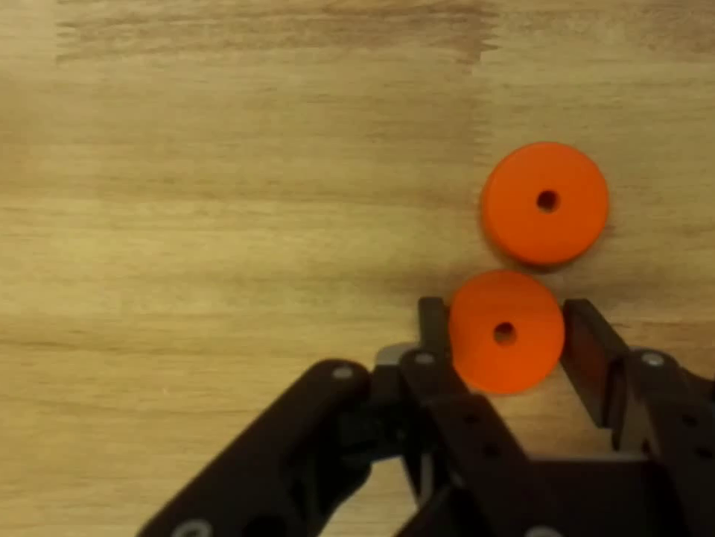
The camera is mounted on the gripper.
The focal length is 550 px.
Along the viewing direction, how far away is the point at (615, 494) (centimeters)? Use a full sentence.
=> The camera is separated from the point at (615, 494) by 8.4 centimeters.
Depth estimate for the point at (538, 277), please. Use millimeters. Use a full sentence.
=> In this image, the depth of the point at (538, 277) is roughly 168 millimeters.
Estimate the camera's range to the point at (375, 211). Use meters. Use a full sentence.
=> The depth of the point at (375, 211) is 0.172 meters.
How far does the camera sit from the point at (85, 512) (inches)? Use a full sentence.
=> The range from the camera to the point at (85, 512) is 7.3 inches.
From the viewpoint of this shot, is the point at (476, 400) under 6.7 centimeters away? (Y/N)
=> N
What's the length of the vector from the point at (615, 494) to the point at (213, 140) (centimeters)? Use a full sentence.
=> The point at (213, 140) lies at a distance from the point at (615, 494) of about 14.7 centimeters.
